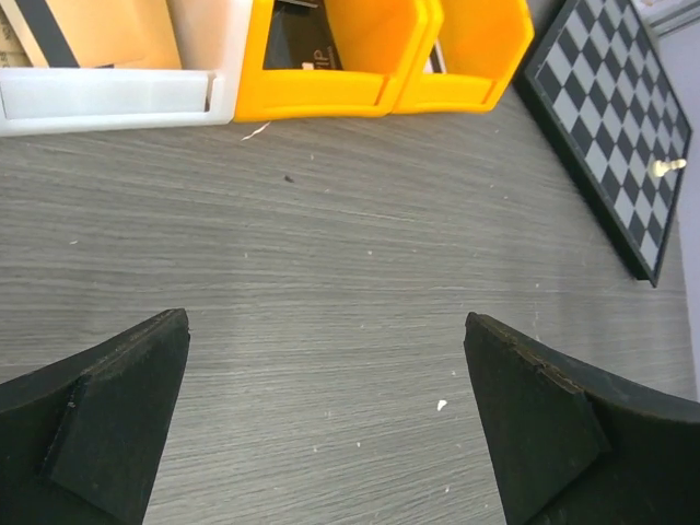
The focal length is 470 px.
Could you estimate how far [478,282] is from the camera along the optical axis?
1.342 feet

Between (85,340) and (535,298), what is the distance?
0.385 m

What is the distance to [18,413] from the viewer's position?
0.069 metres

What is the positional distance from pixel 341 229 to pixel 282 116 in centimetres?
8.8

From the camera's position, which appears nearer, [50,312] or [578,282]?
[50,312]

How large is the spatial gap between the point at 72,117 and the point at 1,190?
5.0 cm

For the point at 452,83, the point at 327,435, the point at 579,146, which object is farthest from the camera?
the point at 579,146

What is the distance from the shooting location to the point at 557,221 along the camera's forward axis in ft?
1.636

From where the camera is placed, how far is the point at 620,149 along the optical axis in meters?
0.563

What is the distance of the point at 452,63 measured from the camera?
16.16 inches

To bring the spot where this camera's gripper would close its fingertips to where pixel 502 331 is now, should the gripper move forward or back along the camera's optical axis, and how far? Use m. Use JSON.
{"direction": "back", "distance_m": 0.027}

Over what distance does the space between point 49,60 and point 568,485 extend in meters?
0.260

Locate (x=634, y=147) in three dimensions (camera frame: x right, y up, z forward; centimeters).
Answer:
(34.9, 14.1, 58.7)

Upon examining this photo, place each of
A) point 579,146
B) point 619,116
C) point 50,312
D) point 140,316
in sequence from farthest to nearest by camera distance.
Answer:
1. point 619,116
2. point 579,146
3. point 140,316
4. point 50,312

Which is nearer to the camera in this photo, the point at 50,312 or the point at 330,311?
the point at 50,312

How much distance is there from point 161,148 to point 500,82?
0.270 meters

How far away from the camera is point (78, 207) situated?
230 millimetres

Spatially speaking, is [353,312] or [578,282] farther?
[578,282]

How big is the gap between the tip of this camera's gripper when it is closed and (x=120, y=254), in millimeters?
144

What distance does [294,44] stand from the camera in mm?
310

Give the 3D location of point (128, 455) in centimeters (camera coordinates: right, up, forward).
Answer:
(-5.0, -4.4, 10.5)

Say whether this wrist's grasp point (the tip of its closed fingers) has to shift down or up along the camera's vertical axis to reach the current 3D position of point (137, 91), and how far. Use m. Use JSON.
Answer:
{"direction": "up", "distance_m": 0.098}

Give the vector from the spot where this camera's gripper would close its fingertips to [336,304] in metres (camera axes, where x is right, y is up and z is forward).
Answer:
(-0.001, -0.010, 0.168)

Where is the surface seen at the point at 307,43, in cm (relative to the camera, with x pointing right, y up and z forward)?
(-2.9, 14.8, 31.7)

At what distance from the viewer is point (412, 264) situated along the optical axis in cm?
36.5

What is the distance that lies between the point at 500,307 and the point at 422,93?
20.0 centimetres

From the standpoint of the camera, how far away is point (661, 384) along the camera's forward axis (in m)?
0.600
